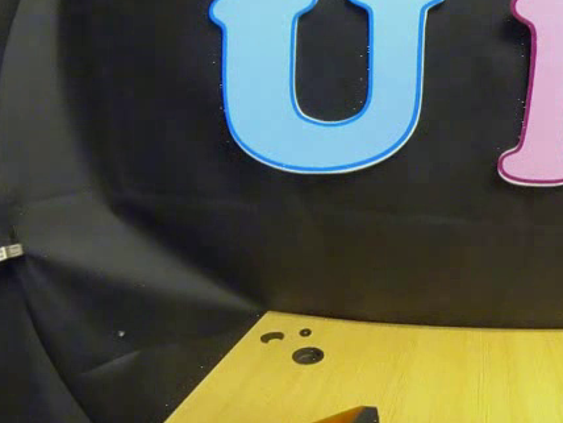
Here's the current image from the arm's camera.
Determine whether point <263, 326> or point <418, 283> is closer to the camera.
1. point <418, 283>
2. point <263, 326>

1.

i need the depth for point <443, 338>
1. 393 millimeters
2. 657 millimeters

2.

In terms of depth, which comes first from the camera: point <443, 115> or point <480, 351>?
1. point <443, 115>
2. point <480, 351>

1.

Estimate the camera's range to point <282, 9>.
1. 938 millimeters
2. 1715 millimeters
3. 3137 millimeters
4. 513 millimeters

4.

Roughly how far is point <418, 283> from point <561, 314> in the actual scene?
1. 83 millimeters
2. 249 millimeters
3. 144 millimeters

2.

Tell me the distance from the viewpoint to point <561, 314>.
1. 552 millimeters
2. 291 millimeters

1.

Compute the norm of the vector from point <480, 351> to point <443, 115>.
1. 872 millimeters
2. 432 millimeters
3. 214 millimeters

2.

